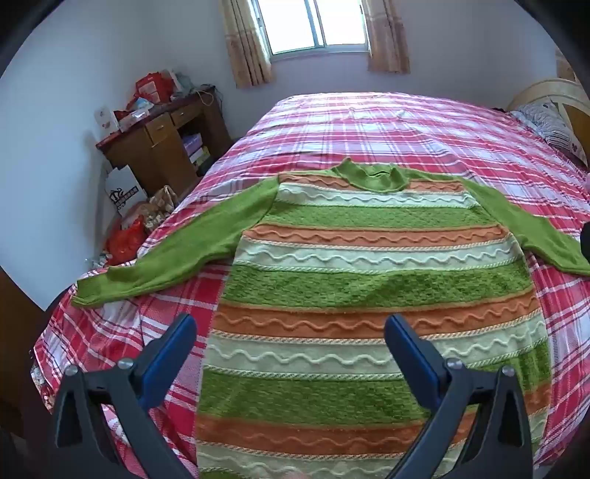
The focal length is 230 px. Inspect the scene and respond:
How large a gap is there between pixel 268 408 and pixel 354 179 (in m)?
0.370

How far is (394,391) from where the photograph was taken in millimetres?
156

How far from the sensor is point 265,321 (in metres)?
0.226

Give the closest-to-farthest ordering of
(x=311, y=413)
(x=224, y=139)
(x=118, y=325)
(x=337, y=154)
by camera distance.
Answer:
1. (x=311, y=413)
2. (x=118, y=325)
3. (x=337, y=154)
4. (x=224, y=139)

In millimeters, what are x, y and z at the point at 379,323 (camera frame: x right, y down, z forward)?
(91, 71, 202)

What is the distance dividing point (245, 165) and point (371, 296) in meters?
0.409

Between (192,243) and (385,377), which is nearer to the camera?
(385,377)

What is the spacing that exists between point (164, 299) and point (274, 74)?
221.3cm

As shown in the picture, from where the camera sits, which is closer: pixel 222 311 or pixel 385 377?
pixel 385 377

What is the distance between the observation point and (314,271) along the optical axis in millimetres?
259

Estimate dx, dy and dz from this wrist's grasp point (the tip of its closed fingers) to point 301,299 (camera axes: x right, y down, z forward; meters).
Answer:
(0.015, 0.016, 0.107)

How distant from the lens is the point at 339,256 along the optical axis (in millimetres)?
267

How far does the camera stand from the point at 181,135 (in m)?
1.697

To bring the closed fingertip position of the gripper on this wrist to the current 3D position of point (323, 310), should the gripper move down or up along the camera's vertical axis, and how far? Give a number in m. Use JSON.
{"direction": "down", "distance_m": 0.025}

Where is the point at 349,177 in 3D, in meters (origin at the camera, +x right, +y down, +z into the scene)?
(0.111, -0.133, 0.382)

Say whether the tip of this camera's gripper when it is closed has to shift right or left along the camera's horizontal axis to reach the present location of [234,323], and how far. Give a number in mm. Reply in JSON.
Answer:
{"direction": "left", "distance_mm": 57}

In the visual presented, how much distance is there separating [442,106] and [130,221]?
81.68 inches

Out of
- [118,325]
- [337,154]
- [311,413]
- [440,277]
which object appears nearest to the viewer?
[311,413]

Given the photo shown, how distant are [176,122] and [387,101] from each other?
1481mm

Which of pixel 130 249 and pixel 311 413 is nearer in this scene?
pixel 311 413

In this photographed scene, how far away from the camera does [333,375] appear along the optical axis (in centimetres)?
18.1

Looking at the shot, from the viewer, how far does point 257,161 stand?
492mm

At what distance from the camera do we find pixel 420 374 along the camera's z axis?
0.212 feet

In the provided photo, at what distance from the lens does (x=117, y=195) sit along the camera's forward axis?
1361mm

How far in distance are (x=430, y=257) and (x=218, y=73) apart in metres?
2.429

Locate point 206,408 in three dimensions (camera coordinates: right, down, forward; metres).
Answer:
(-0.083, 0.161, 0.180)

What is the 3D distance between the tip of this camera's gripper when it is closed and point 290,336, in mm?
96
